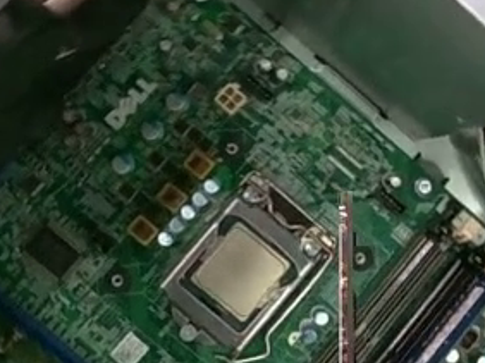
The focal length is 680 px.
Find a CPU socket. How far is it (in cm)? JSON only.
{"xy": [263, 253], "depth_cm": 29.5}
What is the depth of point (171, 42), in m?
0.299
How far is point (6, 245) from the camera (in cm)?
28.9
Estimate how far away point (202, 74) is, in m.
0.302
